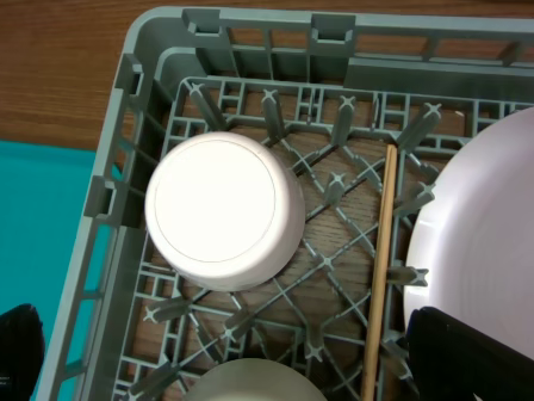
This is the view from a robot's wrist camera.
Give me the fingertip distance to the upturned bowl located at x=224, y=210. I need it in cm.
15.9
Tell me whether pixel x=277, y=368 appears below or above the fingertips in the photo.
below
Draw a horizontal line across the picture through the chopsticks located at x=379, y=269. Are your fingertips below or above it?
below
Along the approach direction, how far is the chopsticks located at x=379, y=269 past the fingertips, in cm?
16.1
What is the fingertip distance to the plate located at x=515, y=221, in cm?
20.6
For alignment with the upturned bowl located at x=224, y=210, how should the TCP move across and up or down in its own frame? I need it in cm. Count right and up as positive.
-0.1, -4.9
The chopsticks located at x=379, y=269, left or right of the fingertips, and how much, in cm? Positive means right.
11.2
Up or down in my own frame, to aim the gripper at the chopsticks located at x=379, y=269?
down
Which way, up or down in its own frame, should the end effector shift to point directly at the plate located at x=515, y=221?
down
